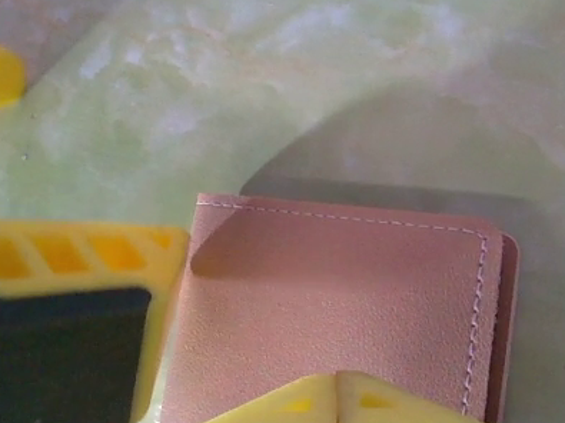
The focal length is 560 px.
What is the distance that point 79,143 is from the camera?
0.177 meters

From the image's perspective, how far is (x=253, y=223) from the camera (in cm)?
13.4

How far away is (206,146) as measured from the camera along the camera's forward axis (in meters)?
0.158

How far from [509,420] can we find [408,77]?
8.2cm

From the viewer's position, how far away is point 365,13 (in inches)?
5.60

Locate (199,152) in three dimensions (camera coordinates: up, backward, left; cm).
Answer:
(1.7, -15.8, 2.3)

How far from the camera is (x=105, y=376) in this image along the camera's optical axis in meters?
0.099

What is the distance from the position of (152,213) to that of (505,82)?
101mm

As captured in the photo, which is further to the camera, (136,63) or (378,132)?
(136,63)

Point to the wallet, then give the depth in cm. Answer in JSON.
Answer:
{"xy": [336, 296], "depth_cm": 12.3}

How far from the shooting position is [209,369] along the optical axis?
0.435 ft

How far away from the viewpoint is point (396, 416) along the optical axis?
2.95 inches

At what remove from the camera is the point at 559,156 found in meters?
0.119

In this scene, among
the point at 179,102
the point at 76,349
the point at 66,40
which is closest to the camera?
the point at 76,349

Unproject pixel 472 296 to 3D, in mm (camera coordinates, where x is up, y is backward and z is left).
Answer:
(-17, -112, -39)

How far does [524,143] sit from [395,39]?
42 millimetres

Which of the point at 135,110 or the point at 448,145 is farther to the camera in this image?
the point at 135,110

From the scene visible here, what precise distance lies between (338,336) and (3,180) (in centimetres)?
12.8
